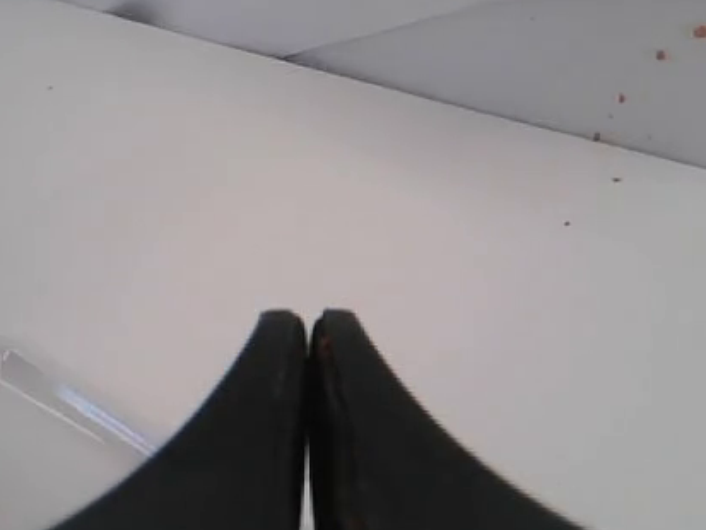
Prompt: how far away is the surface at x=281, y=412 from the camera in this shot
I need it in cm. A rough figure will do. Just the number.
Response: 9

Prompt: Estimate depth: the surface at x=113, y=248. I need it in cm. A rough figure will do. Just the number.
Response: 45

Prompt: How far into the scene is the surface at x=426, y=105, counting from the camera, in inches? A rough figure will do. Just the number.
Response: 22

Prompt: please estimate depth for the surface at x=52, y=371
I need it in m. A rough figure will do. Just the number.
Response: 0.37

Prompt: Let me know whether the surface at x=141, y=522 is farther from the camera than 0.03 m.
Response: Yep.

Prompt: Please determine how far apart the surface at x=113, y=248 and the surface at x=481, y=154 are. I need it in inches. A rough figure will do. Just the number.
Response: 9

